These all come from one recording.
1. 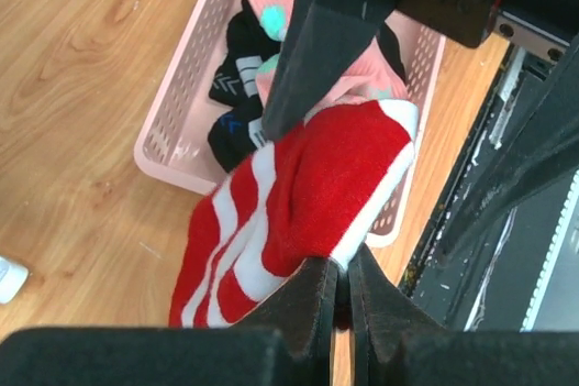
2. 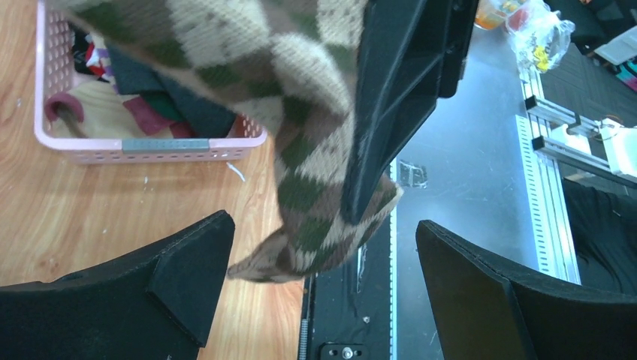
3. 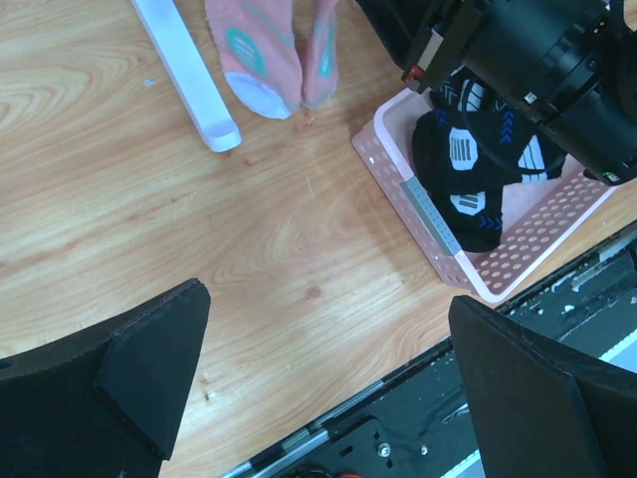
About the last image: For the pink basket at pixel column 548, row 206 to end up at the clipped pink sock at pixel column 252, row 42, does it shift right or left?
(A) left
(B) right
(A)
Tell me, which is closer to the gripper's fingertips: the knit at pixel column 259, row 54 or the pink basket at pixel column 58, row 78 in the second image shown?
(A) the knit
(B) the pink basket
(A)
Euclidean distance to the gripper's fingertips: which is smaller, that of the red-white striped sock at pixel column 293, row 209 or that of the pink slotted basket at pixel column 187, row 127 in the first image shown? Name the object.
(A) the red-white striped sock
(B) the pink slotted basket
(A)
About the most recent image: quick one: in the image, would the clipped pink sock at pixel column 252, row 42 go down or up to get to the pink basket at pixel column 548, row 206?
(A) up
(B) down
(B)
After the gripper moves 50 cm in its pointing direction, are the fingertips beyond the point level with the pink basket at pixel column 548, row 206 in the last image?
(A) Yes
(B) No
(A)
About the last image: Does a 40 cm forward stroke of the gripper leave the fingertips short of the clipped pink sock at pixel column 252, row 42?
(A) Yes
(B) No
(B)
